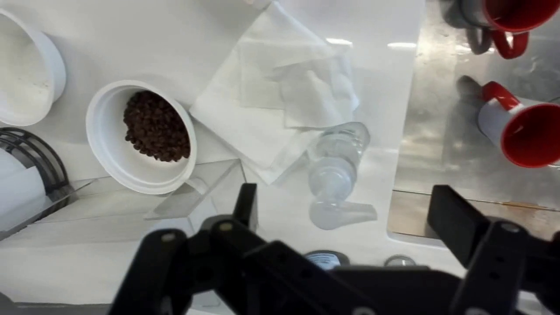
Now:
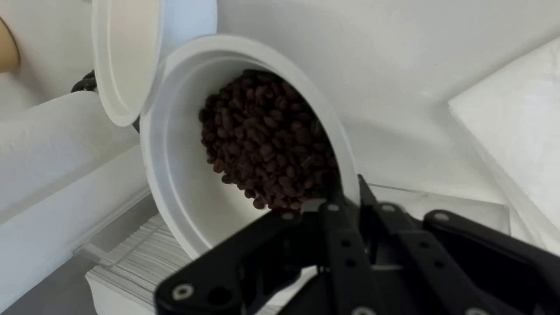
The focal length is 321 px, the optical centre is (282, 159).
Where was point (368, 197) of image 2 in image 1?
on the gripper
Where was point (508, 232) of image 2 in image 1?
[248, 174]
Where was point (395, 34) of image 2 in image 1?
[160, 82]
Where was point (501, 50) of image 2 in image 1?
[202, 83]
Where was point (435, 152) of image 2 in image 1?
[200, 138]
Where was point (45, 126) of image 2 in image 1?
out of view
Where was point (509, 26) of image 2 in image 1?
[200, 72]
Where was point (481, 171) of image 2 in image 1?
[222, 143]
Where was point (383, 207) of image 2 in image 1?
on the gripper
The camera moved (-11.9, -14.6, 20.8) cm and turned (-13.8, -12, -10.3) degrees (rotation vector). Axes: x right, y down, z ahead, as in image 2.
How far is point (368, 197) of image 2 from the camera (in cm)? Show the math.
In image 1: it moves with the camera, so can't triangulate
Depth by eye ≈ 14.0 cm
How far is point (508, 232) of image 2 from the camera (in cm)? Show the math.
In image 1: (248, 174)
Lens distortion: small
With the camera's turn undone = (248, 174) rotated by (13.8, 12, 10.3) degrees = (320, 96)
Parallax in x = 320 - 508 = -188 px
Pixels from centre = 320 - 282 = 38 px
Depth = (focal length · move right - pixels from centre · move ahead) / parallax = (321 · (-11.9) - 38 · 20.8) / (-188) = (-3819.9 - 790.4) / (-188) = -4610.3 / (-188) = 24.5 cm
